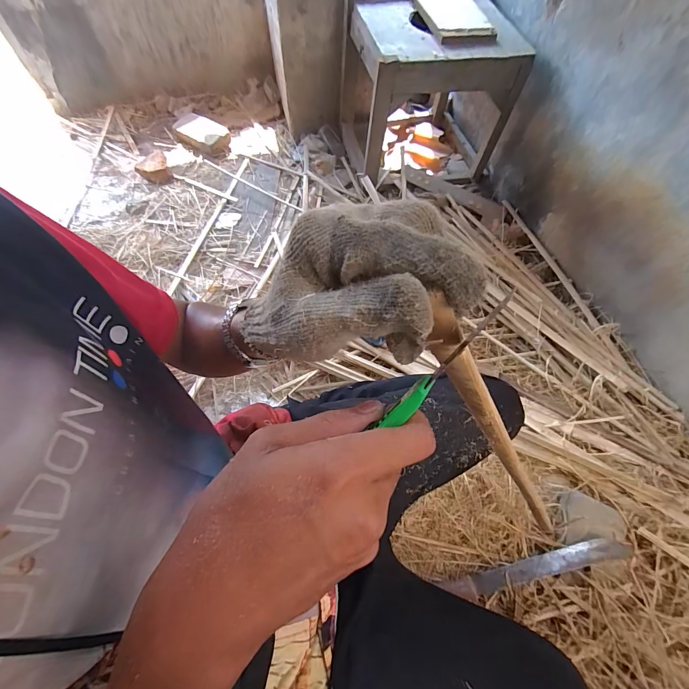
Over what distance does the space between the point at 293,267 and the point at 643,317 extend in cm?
103.1

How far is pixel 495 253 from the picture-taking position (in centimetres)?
105.3

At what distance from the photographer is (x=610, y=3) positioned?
79.9 cm

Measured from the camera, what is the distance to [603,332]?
911mm

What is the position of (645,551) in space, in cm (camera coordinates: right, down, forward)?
(57.7, 39.8, 66.3)

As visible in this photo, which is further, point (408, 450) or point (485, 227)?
point (485, 227)

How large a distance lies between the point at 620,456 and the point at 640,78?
0.820m

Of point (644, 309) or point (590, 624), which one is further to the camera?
point (644, 309)

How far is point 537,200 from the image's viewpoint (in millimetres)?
1093

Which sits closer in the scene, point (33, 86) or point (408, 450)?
point (408, 450)

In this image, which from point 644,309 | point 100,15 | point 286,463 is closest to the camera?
point 286,463

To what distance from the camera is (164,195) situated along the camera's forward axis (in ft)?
3.934

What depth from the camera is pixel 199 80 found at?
4.571ft

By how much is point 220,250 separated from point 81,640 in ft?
3.323

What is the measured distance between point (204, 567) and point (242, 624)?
0.091ft

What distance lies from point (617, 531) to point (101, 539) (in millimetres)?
834

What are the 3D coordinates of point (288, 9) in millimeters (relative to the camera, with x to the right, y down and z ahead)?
(-164, -989, 1019)

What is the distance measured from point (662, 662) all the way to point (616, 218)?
90.4cm

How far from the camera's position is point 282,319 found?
0.601 feet

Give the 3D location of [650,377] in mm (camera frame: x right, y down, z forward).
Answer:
(747, 80, 844)

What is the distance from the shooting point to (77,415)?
0.215 m

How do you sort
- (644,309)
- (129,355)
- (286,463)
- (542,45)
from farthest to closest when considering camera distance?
(542,45) > (644,309) > (129,355) > (286,463)

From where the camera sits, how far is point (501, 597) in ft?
2.073
